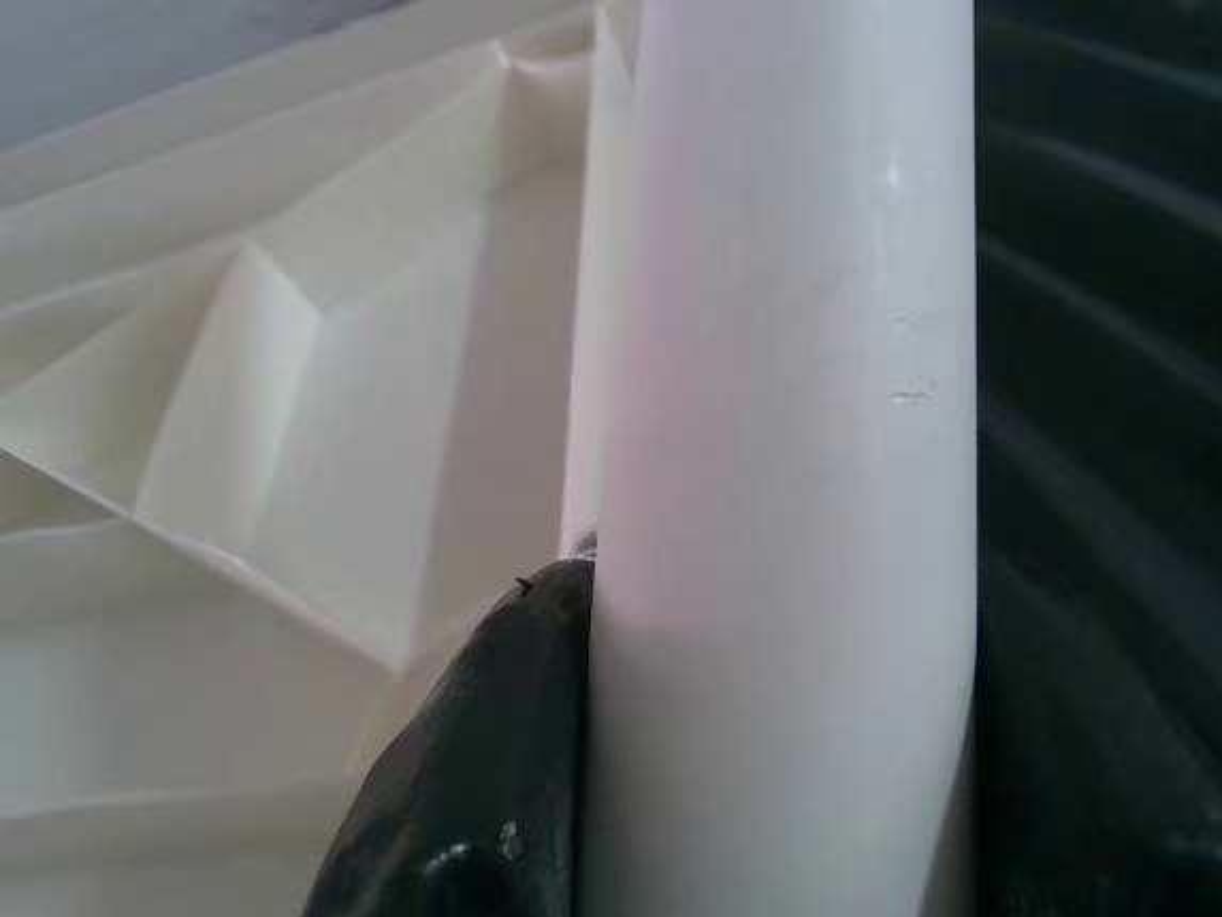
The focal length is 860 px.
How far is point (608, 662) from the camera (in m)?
0.07
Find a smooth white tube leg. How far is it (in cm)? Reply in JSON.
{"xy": [783, 630], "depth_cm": 6.6}
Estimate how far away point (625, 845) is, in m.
0.07
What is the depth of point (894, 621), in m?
0.07
